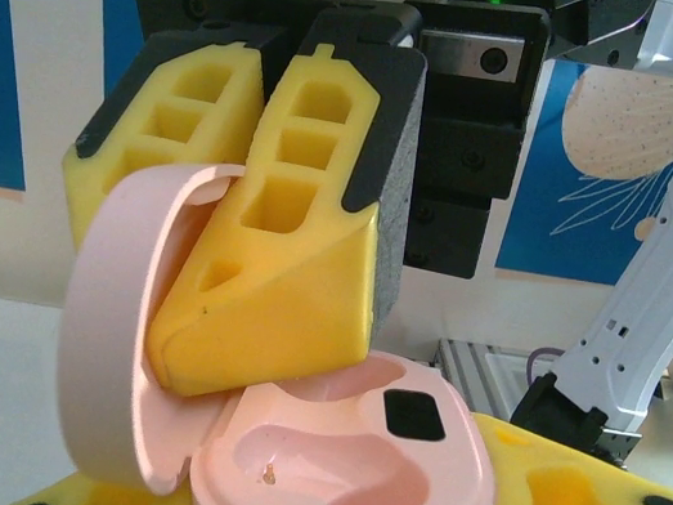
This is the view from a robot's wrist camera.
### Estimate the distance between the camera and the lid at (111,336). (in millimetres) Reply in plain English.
About 54 mm.

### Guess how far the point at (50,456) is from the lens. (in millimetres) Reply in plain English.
Close to 452 mm.

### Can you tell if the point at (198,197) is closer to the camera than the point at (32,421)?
yes

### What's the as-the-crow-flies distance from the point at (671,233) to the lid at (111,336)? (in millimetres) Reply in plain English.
My estimate is 409 mm.

